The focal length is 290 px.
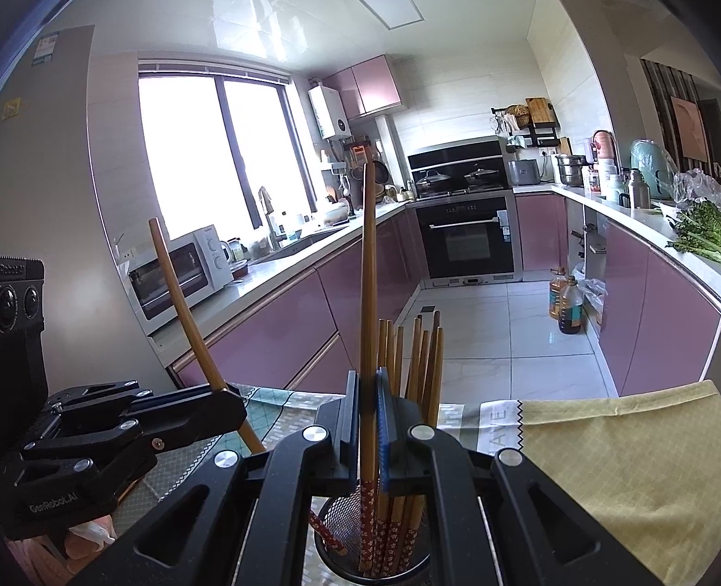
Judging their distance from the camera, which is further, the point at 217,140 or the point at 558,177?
the point at 558,177

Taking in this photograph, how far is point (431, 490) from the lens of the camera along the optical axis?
0.197 ft

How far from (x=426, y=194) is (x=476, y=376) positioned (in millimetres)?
1609

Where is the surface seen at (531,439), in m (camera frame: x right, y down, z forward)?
(0.188, 0.157, 0.240)

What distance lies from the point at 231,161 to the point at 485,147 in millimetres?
2106

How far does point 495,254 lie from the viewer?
2.170 m

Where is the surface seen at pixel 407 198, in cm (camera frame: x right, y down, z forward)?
(43.9, -89.6, 255.7)

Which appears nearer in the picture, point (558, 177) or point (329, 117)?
point (558, 177)

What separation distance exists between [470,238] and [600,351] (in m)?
1.402

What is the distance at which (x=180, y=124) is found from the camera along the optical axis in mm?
1227

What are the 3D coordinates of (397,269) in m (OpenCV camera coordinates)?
(0.276, -0.178, 2.101)

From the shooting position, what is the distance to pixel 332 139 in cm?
234.7

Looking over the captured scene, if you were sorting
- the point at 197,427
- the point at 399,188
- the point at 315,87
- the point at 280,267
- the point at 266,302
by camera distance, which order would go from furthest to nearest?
the point at 399,188
the point at 315,87
the point at 280,267
the point at 266,302
the point at 197,427

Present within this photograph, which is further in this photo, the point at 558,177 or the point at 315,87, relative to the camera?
the point at 315,87

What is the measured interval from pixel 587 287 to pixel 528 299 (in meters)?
0.662

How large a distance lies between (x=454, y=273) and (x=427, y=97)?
177.0cm

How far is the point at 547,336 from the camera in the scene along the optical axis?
1443 mm

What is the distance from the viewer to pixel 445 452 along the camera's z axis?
0.217 feet

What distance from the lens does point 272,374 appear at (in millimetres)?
913

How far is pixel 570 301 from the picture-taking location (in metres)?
1.355

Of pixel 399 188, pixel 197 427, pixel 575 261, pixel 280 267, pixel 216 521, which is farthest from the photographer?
pixel 399 188

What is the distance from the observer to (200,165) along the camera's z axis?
54.75 inches

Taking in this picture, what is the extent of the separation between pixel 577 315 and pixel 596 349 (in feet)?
0.871
